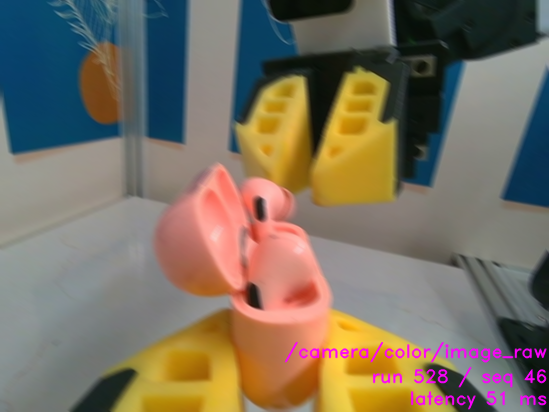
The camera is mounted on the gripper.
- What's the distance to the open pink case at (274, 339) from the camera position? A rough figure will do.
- approximately 0.06 metres
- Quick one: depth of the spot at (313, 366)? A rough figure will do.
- approximately 0.07 metres
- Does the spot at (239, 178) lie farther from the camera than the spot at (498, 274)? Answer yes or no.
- yes
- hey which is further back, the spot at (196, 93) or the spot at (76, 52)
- the spot at (196, 93)
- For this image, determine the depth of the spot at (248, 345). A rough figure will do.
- approximately 0.07 metres
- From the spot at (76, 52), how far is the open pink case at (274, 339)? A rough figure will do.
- approximately 0.72 metres
